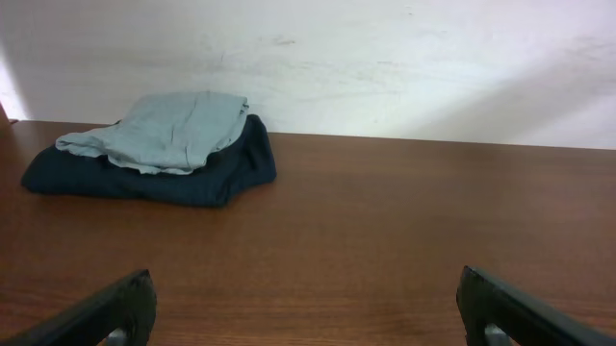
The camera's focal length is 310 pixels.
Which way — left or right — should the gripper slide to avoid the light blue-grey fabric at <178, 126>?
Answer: right
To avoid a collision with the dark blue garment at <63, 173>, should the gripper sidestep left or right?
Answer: right
